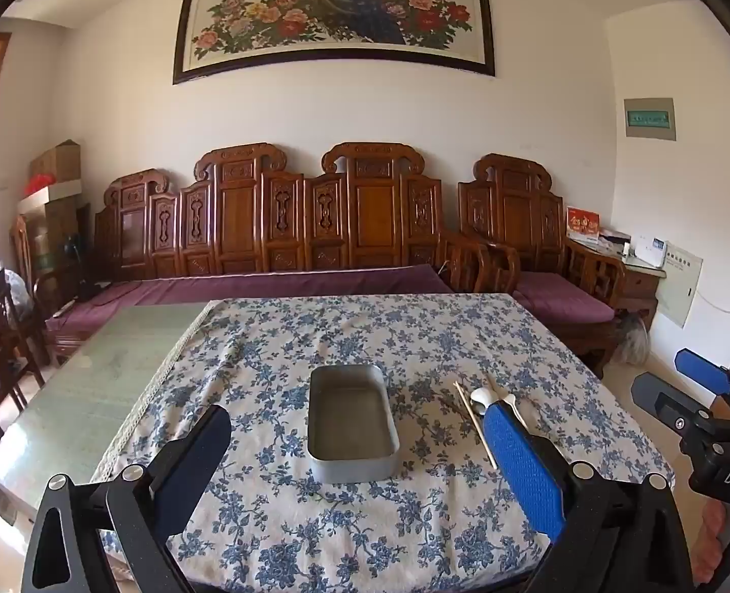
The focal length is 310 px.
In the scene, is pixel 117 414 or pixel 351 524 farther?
pixel 117 414

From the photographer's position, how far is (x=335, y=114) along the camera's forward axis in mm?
1440

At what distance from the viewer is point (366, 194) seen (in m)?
1.536

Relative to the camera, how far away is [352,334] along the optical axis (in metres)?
0.747

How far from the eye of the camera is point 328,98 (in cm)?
140.2

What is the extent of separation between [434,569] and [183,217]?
181.0 centimetres

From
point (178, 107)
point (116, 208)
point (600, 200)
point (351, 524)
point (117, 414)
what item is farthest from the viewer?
point (600, 200)

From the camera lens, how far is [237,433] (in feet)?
1.447

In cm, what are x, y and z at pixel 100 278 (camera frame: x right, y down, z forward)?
(-167.7, -15.2, 145.8)

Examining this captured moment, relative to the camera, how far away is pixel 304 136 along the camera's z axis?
147.2cm

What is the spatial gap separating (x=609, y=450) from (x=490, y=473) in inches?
9.76

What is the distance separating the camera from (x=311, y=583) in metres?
0.229

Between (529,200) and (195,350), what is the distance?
5.814 ft

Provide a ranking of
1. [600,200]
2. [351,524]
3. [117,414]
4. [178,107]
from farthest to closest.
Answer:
1. [600,200]
2. [178,107]
3. [117,414]
4. [351,524]

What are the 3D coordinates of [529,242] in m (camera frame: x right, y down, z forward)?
(0.950, -0.325, 1.613)

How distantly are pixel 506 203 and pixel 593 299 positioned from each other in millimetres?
707

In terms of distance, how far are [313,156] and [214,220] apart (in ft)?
2.038

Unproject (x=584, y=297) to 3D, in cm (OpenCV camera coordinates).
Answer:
(107.1, -1.3, 125.3)

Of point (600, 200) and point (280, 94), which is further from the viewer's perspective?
point (600, 200)

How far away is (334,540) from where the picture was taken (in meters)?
0.286

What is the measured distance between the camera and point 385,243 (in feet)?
5.180

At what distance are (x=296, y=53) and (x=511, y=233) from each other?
1.547 meters

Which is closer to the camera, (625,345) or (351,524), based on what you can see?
(351,524)
